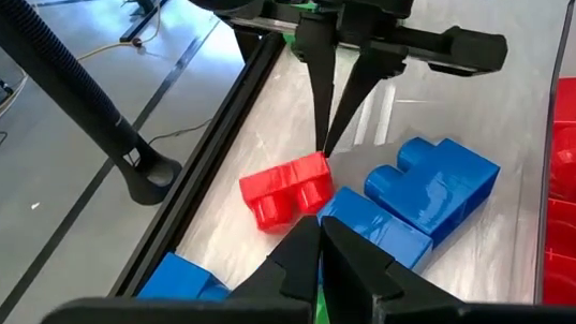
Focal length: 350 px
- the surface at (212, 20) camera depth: 230.6 centimetres
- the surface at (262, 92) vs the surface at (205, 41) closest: the surface at (262, 92)
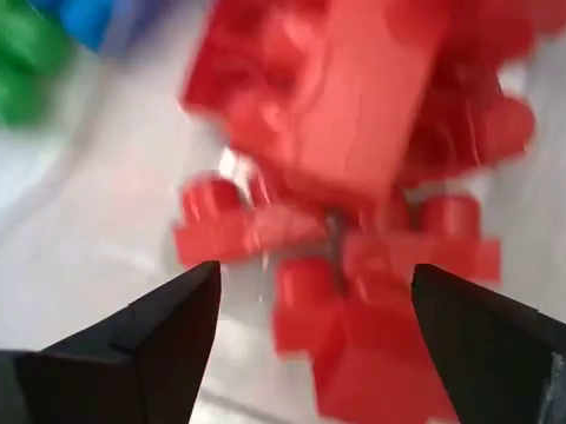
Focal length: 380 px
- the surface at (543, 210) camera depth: 19.4 centimetres
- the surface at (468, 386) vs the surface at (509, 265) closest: the surface at (468, 386)
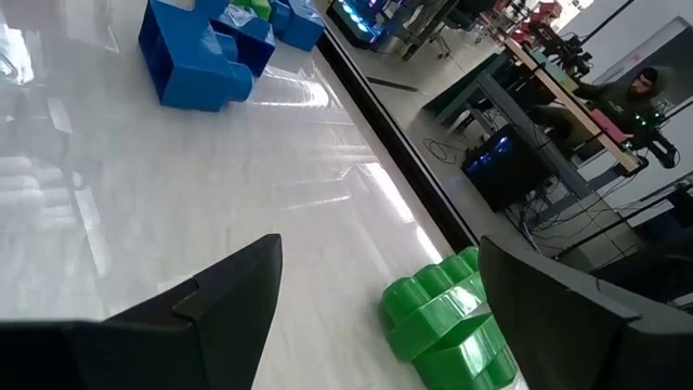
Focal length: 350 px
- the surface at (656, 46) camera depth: 321.4 centimetres
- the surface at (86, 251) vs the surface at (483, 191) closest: the surface at (86, 251)
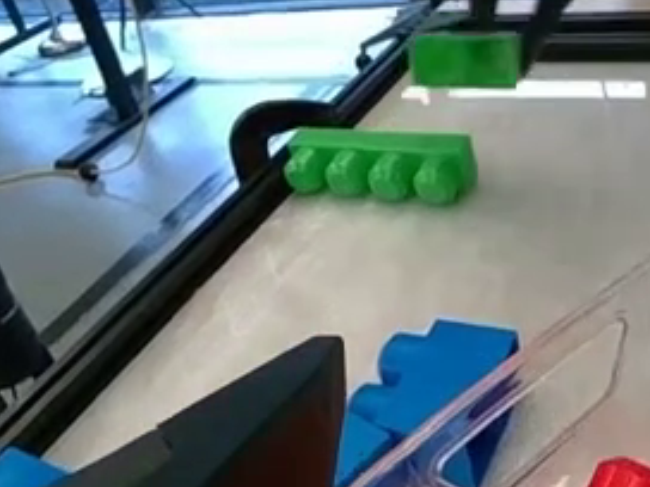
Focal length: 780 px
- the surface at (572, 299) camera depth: 37.0 centimetres
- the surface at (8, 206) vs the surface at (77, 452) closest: the surface at (77, 452)
